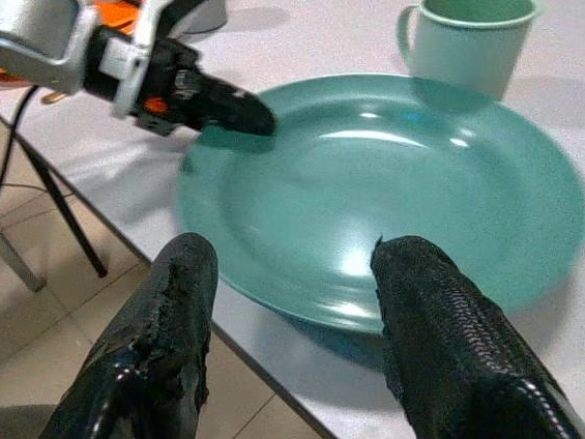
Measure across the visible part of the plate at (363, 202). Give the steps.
Real size ≈ 21.4 cm
Opposite edges: (194, 230), (572, 168)
Size in pixels = √((572 - 194)² + (230 - 168)²) = 383 px
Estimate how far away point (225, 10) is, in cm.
52.9
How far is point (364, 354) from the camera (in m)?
0.21
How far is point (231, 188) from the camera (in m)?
0.27
